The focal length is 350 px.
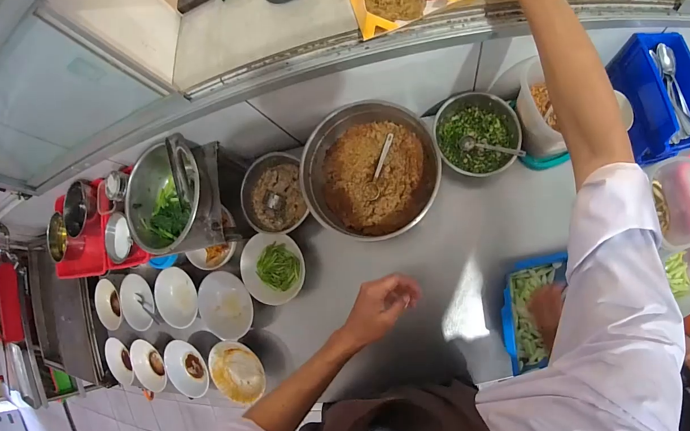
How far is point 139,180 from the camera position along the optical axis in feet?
2.139

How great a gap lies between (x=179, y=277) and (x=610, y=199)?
0.896 meters

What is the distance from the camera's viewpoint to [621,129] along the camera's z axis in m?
0.254

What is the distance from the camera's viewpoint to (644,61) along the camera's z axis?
41.3 centimetres

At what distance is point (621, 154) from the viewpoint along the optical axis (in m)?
0.250

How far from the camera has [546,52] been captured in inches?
11.39

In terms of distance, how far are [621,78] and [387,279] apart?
0.620 meters

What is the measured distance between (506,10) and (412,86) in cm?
32.7

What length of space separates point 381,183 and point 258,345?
482 mm

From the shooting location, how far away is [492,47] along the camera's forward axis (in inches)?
23.35

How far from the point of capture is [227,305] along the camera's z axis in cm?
78.7

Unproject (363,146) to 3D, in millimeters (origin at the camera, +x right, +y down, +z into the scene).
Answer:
(37, -145, 720)

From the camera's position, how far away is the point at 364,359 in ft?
2.486

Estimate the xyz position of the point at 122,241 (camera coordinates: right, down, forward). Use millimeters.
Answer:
(-532, 71, 702)

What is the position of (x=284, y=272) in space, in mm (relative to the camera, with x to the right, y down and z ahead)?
(-136, 126, 763)

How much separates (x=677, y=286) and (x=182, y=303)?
1201 millimetres

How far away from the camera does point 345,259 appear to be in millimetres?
795
